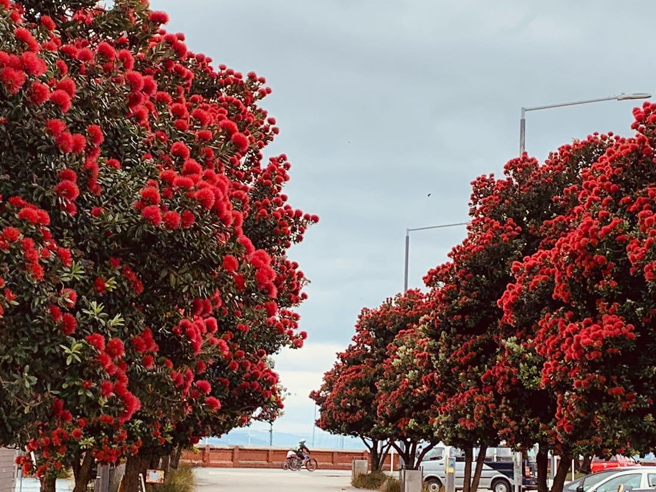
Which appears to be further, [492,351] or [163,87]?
[492,351]

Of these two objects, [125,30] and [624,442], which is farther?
[624,442]

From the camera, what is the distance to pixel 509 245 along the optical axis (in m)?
20.3

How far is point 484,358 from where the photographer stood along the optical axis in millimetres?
20560

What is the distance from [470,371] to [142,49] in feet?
39.7

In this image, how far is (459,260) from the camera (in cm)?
2075

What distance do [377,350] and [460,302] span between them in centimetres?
1950

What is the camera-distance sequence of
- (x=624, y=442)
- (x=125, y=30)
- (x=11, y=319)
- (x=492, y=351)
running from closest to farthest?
(x=11, y=319), (x=125, y=30), (x=624, y=442), (x=492, y=351)

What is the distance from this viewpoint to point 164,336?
8486 mm

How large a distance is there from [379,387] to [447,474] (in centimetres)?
420

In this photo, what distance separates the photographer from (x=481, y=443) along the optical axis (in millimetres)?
23858

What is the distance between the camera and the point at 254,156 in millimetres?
17144

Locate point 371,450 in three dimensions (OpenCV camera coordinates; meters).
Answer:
(1.78, 8.34, 44.96)

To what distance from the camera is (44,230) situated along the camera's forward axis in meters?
6.60

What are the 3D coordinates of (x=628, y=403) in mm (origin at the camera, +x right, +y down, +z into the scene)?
(3653, 1915, 13506)

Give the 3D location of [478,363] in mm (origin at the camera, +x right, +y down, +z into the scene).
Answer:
(2809, 2206, 20698)

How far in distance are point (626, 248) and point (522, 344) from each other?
5119 mm

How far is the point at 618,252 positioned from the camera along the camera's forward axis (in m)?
14.3

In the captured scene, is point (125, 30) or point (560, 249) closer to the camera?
point (125, 30)

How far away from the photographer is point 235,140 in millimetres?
9215

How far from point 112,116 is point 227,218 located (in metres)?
1.20

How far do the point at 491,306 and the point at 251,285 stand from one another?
12541 mm

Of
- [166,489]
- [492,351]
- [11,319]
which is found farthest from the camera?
[166,489]
